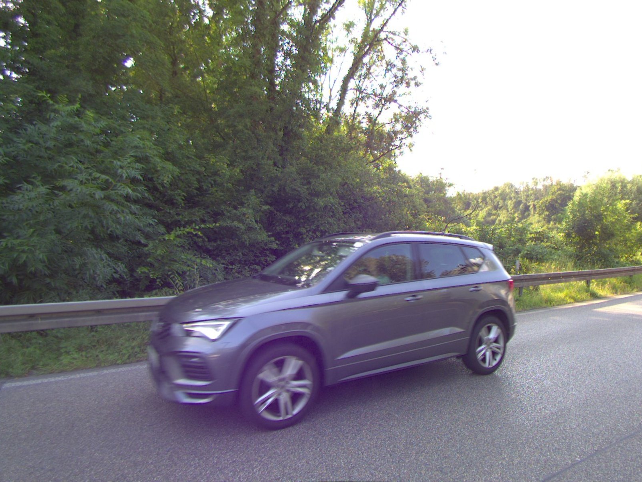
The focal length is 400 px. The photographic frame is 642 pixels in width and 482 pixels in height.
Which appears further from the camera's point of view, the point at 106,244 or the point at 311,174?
the point at 311,174

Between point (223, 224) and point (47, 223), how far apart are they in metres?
5.91

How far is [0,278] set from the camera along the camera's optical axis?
18.0ft

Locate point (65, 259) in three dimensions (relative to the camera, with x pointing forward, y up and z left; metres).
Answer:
(6.16, -0.27, 3.78)

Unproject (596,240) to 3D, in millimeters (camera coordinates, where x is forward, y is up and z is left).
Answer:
(17582, 35, -12896)

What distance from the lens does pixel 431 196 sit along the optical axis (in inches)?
1010

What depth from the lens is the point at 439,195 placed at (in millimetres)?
23843

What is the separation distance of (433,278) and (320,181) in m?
11.8

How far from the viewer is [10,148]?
7.48 m

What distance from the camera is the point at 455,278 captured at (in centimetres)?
423

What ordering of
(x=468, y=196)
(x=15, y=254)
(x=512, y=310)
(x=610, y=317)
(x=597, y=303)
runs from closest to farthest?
(x=512, y=310), (x=15, y=254), (x=610, y=317), (x=597, y=303), (x=468, y=196)

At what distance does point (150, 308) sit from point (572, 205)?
18535mm

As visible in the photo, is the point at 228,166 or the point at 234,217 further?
the point at 228,166

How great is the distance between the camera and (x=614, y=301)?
989 cm

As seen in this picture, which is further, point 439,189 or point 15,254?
point 439,189

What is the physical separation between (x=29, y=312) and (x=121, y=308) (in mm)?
953

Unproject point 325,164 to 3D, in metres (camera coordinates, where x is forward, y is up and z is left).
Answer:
(17.89, 3.30, -0.23)

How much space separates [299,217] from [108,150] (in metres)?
9.20

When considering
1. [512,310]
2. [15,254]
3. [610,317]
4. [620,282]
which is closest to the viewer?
[512,310]

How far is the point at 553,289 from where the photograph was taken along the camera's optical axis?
1080 centimetres

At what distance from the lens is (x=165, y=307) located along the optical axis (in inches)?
223

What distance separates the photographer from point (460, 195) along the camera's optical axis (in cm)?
2236

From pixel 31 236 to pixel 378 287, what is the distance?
580cm
